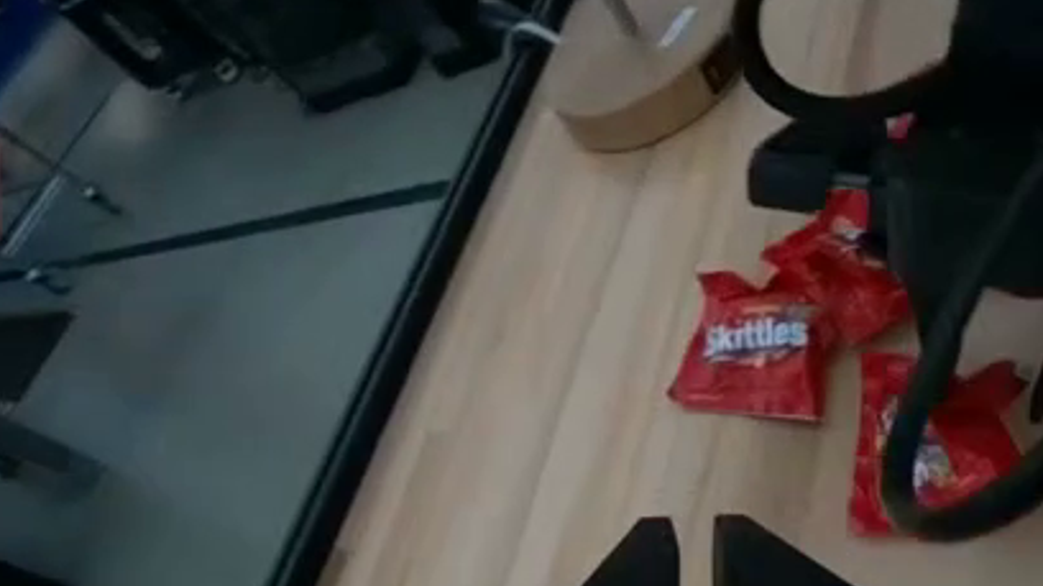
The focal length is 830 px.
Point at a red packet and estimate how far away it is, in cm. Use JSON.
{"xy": [750, 374], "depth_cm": 37.8}
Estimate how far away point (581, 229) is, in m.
0.510
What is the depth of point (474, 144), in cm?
59.9
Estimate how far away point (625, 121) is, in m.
0.506
